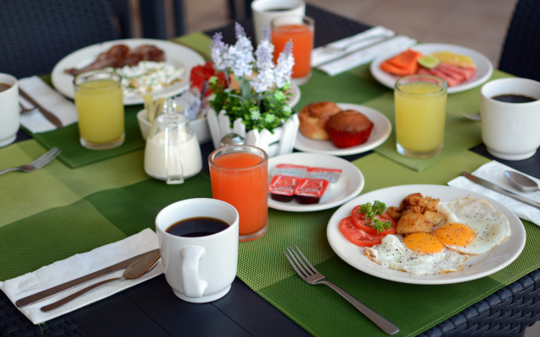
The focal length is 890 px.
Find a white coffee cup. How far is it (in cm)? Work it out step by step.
Location: (199, 254)
Opposite edges: (195, 199), (202, 302)
Span in pixels = √((202 − 195)² + (302 − 199)²) = 103 px
Actual span ≈ 10.9 cm
Distance = focal length × actual span ÷ span in pixels = 890 × 10.9 ÷ 103 = 94.2 cm
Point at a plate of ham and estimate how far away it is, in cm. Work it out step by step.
Location: (126, 59)
Opposite edges: (52, 69), (202, 61)
Span in pixels = √((202 − 52)² + (69 − 61)²) = 150 px
Actual span ≈ 26.2 cm
Distance = focal length × actual span ÷ span in pixels = 890 × 26.2 ÷ 150 = 155.5 cm
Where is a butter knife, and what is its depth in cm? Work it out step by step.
Location: (78, 281)
Opposite edges: (17, 305), (159, 249)
Span in pixels = √((159 − 17)² + (305 − 249)²) = 153 px
Actual span ≈ 16.6 cm
Distance = focal length × actual span ÷ span in pixels = 890 × 16.6 ÷ 153 = 96.6 cm
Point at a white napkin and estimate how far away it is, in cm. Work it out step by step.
Location: (359, 55)
Opposite edges: (311, 64), (415, 40)
Span in pixels = √((415 − 311)² + (64 − 40)²) = 107 px
Actual span ≈ 19.1 cm
Distance = focal length × actual span ÷ span in pixels = 890 × 19.1 ÷ 107 = 158.9 cm
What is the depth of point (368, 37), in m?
1.654
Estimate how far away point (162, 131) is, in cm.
118.9
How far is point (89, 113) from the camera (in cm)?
125.9
